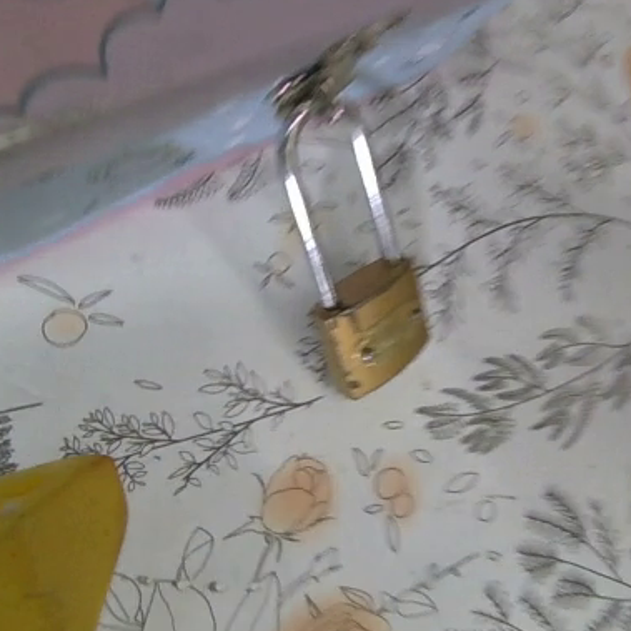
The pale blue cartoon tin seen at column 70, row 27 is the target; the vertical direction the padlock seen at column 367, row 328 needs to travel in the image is up.
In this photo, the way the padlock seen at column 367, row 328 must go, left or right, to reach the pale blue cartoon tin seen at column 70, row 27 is left.
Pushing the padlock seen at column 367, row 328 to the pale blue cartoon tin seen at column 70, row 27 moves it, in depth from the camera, closer
